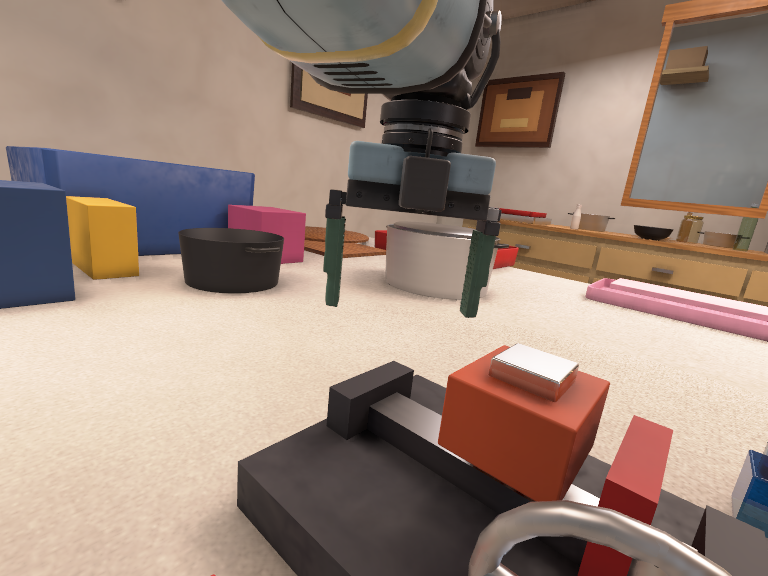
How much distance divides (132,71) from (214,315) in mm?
2030

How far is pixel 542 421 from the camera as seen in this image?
0.785 ft

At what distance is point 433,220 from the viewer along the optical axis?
14.950 ft

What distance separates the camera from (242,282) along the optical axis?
93.8 cm

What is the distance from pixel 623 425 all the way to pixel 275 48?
608 mm

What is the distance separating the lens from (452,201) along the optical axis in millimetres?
293

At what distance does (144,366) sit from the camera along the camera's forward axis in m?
0.552

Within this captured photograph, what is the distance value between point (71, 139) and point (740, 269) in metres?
3.683

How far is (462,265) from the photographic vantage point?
1082 millimetres

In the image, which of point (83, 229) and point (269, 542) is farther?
point (83, 229)

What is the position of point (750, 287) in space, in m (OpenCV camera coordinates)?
(2.072, -0.003, 2.152)

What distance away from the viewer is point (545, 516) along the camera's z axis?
5.75 inches

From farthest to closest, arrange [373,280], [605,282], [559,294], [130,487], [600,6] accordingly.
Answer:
[600,6], [605,282], [559,294], [373,280], [130,487]

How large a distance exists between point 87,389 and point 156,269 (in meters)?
0.690

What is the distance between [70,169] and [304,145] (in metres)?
2.096

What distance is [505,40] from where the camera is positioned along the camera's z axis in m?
3.841

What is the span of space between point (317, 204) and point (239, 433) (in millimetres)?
2926

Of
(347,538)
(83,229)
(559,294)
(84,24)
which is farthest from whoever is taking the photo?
(84,24)

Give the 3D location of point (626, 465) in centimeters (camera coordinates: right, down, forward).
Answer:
(14.8, 10.8, 23.2)

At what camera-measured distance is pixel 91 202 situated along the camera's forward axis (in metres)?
0.947

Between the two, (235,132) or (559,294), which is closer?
(559,294)

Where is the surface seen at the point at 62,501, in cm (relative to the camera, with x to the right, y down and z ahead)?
(-27.1, 18.0, 32.1)
